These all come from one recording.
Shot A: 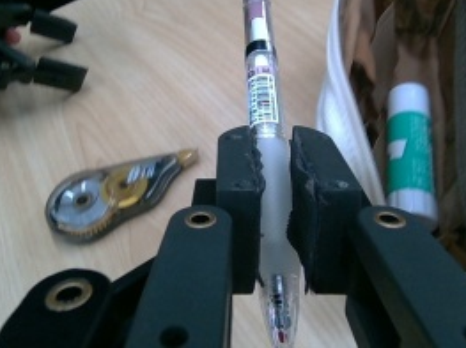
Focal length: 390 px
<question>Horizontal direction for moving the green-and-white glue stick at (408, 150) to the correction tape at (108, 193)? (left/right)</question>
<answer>left</answer>
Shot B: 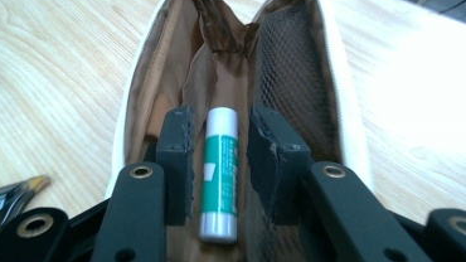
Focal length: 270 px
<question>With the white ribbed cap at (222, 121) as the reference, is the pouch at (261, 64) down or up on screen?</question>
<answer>up</answer>
